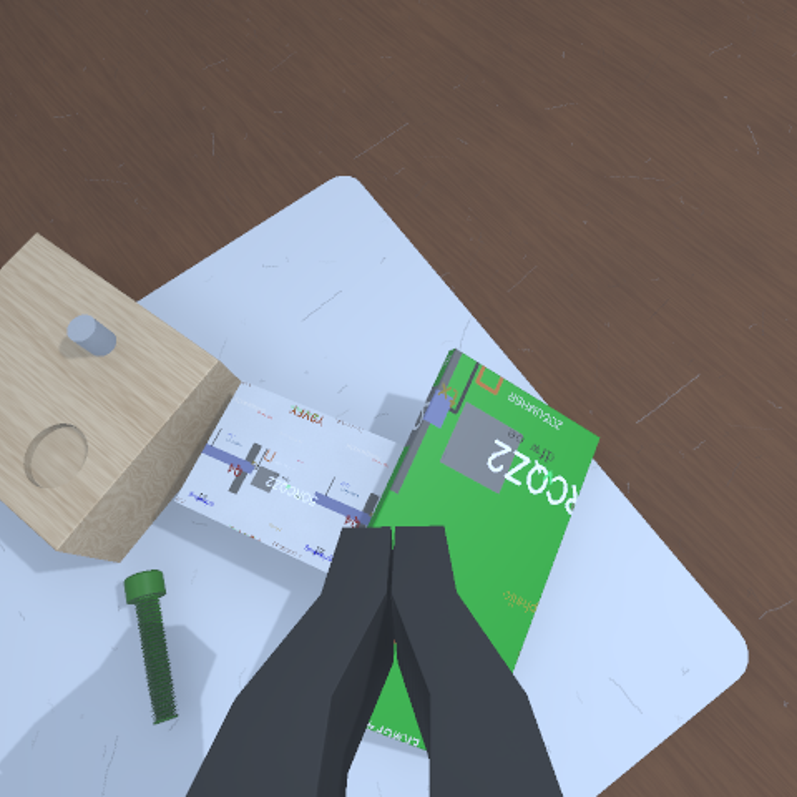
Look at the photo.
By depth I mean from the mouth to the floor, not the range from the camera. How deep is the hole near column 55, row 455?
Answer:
Roughly 4 mm.
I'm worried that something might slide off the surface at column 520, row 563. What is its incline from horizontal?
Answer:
Roughly 33 deg.
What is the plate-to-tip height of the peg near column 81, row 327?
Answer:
Roughly 15 mm.
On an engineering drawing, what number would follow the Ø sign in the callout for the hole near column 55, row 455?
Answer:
Roughly 27 mm.
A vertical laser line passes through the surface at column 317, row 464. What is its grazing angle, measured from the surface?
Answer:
Roughly 90 deg.
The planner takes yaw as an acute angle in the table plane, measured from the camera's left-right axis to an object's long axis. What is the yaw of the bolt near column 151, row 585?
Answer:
Roughly 72 deg.
